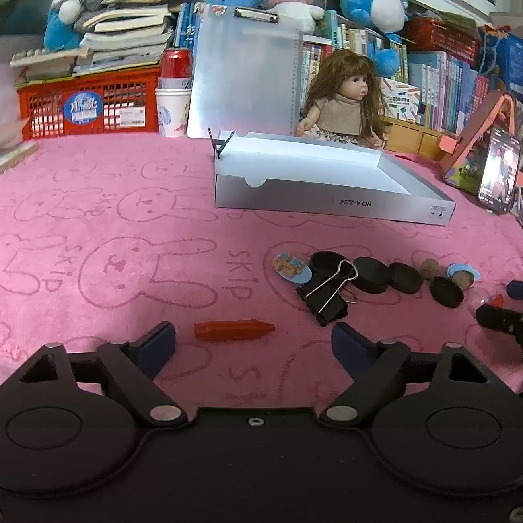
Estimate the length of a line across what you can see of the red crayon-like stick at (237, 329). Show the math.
Real span ≈ 4.7 cm
Opposite edges: (194, 332), (275, 328)
Span in the image = √((275 - 194)² + (332 - 328)²) = 81 px
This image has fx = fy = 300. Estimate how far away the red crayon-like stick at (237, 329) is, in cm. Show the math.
Depth = focal length × real span / span in the image = 300 × 4.7 / 81 = 17.4 cm
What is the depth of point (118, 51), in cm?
47.7
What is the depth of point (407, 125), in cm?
63.1
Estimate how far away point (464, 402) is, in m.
0.053
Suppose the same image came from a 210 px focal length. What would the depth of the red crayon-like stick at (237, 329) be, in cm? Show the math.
Depth = focal length × real span / span in the image = 210 × 4.7 / 81 = 12.2 cm
